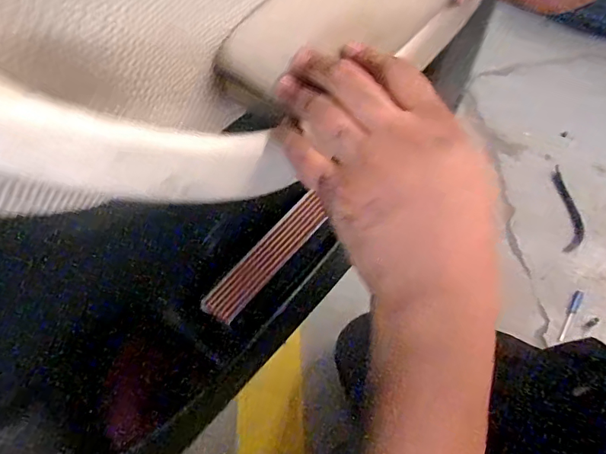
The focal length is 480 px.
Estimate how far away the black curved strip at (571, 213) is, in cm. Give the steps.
Opposite edges: (558, 165), (572, 251)
Physical size across the line of sight ~ 21.8 cm
Apparent size = sqrt((572 - 558)**2 + (251 - 165)**2) = 87 px
Distance from the camera = focal length * physical size / apparent size = 480 * 21.8 / 87 = 120.3 cm
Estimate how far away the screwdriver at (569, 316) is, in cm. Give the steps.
Opposite edges: (580, 290), (559, 342)
Physical size across the line of sight ~ 12.0 cm
Apparent size = sqrt((580 - 559)**2 + (342 - 290)**2) = 56 px
Distance from the camera = focal length * physical size / apparent size = 480 * 12.0 / 56 = 102.9 cm
